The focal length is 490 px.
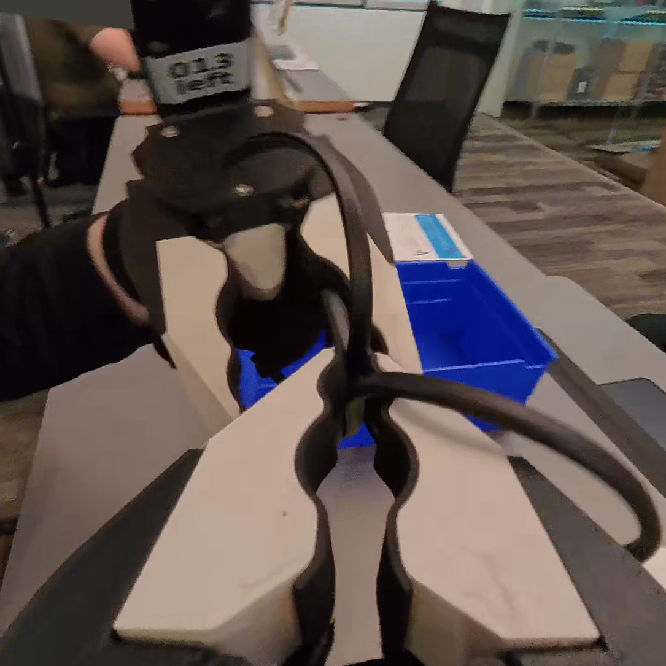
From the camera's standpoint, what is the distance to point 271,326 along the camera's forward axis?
23.6 centimetres

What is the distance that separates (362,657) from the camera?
317mm

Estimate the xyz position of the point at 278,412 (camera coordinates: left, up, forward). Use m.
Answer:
(0.011, -0.018, 0.105)

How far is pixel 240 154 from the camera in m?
0.222

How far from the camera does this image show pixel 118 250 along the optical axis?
0.294 meters

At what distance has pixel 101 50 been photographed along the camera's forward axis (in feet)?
6.141

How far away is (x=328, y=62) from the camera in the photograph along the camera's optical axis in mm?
4948

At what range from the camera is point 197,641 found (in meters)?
0.058

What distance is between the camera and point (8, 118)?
5.580 ft

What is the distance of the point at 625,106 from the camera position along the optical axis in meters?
4.948
